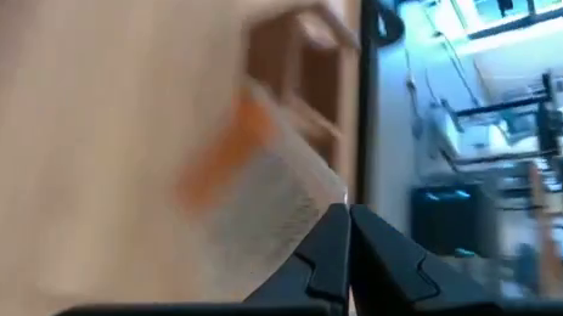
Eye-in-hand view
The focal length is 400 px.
Input: Find the distance between the surface at (x=462, y=263) and the camera. I need it in mm.
Output: 2821 mm
Input: Tell me the distance from the viewpoint to the surface at (x=128, y=103). I need it in mm.
Output: 228 mm
Input: what is distance of the surface at (x=209, y=227) to the camera
I need it in mm.
Output: 263 mm
Input: Tell me how far into the scene the surface at (x=127, y=9) sits, measured from the camera. I need it in mm.
Output: 235 mm
Input: What is the depth value of the surface at (x=412, y=23) (mm)?
Output: 3283 mm
Input: Of the surface at (x=151, y=275) and the surface at (x=480, y=246), which one is farther from the camera?
Output: The surface at (x=480, y=246)
